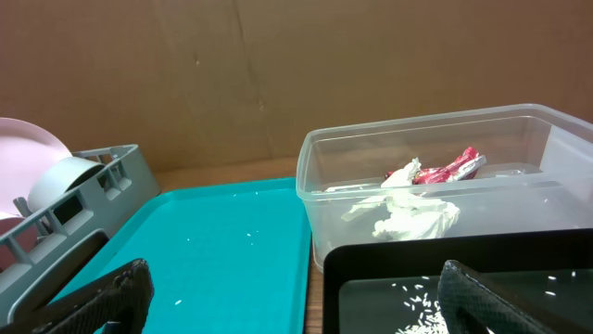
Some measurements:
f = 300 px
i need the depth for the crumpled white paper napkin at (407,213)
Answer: Depth: 12.6 inches.
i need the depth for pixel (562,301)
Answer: Depth: 10.2 inches.
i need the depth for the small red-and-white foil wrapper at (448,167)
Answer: Depth: 16.5 inches.
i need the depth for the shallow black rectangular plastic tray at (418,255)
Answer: Depth: 11.8 inches.
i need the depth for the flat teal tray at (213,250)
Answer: Depth: 15.9 inches.
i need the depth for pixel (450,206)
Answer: Depth: 12.3 inches.
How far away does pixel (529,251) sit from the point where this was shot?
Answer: Roughly 11.2 inches from the viewpoint.
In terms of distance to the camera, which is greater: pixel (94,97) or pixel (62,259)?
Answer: It's pixel (94,97).
